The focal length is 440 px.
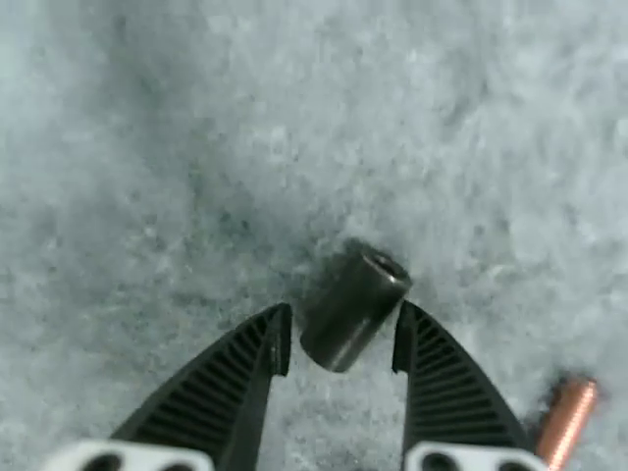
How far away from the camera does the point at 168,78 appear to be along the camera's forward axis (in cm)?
14.7

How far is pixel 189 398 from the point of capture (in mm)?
88

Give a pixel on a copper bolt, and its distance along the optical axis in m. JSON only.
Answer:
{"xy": [567, 416], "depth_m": 0.130}

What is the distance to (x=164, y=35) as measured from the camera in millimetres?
145

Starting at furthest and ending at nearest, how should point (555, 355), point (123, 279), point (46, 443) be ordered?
point (46, 443), point (123, 279), point (555, 355)

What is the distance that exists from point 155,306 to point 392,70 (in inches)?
4.51

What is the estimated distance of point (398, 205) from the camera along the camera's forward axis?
0.13m

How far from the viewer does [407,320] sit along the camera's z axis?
4.58 inches

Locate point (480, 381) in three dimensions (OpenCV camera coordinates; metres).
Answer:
(0.033, 0.031, 0.094)

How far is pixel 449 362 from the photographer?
0.329 ft

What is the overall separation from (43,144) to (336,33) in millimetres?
115

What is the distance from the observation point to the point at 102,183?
0.522ft

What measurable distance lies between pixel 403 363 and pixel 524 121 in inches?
2.88

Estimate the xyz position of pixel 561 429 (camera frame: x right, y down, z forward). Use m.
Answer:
(0.070, 0.057, 0.131)

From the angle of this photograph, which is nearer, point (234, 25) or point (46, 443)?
point (234, 25)

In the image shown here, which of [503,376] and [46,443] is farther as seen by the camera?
[46,443]

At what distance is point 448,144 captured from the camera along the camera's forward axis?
128mm
